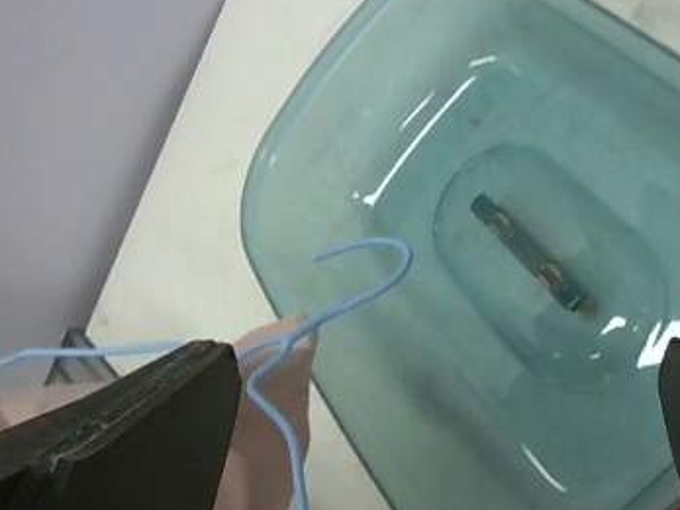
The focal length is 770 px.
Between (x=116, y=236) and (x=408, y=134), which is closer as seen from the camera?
(x=408, y=134)

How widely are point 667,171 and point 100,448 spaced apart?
15.04 inches

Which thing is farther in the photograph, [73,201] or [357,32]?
[73,201]

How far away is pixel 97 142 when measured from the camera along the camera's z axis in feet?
2.617

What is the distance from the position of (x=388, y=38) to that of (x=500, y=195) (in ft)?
0.438

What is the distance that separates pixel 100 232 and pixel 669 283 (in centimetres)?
60.9

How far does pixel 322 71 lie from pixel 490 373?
0.227 m

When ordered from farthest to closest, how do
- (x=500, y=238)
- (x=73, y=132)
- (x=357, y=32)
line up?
(x=73, y=132) > (x=357, y=32) > (x=500, y=238)

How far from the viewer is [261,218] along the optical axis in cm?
52.6

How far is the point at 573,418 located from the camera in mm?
417

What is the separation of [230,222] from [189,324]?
0.324ft

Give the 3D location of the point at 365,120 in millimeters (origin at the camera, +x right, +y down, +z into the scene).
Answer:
(19, -96, 557)

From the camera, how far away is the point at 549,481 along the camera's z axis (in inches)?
16.47

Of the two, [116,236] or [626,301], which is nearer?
[626,301]

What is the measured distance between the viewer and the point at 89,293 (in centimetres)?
85.2

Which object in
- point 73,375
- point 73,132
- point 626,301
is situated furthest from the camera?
point 73,375

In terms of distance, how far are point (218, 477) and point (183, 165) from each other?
66.9cm

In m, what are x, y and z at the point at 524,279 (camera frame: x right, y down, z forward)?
(0.112, 0.015, 0.461)

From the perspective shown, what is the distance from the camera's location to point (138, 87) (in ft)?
2.628

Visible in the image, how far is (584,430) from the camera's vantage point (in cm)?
41.0

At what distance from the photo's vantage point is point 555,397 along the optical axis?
428mm

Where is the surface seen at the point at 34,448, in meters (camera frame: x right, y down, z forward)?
(-0.035, 0.022, 0.093)

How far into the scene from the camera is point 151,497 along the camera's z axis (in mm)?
112
